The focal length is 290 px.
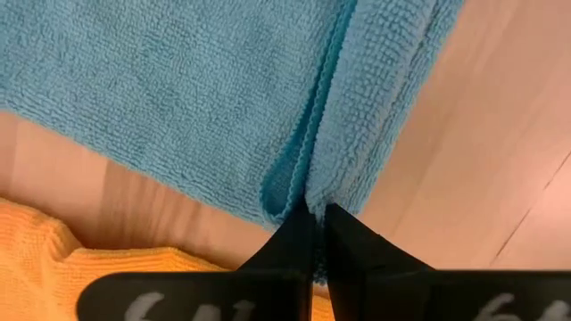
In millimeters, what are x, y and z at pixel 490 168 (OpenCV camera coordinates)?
(82, 2, 116)

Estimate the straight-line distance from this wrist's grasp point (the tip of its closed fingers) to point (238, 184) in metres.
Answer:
0.036

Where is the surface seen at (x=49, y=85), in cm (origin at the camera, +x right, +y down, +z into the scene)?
(-10.1, -3.3, 12.1)

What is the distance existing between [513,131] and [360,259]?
9.3cm

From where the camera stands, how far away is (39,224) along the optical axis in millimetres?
130

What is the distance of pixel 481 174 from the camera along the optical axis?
117mm

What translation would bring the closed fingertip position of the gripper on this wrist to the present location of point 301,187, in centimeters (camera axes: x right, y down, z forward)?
(-0.5, -1.0, 0.2)

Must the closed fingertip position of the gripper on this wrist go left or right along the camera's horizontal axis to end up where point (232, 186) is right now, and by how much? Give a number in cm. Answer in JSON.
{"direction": "left", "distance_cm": 3.4}

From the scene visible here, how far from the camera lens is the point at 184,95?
11.8 centimetres

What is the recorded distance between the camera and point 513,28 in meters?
0.102

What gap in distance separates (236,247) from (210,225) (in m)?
0.016

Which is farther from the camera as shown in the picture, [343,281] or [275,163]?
[275,163]

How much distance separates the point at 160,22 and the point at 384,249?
0.367 feet

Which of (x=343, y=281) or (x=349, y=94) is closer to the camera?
(x=343, y=281)

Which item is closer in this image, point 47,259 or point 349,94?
point 349,94

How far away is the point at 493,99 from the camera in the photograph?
109 millimetres

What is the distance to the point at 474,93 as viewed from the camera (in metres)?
0.109

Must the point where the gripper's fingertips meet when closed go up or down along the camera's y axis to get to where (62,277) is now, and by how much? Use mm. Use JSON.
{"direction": "down", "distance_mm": 32}

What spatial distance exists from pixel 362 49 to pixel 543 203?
9.9 centimetres

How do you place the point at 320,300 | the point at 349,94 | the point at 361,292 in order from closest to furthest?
the point at 361,292
the point at 349,94
the point at 320,300

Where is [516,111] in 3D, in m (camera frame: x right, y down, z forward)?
(0.087, -0.020, 0.109)

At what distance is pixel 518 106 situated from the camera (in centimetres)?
10.9

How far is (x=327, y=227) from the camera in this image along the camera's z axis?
86 mm

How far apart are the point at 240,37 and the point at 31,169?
4.68 inches

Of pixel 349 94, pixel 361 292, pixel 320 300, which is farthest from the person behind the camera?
pixel 320 300

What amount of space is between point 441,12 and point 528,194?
8.2 centimetres

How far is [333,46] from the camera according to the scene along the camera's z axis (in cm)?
10.4
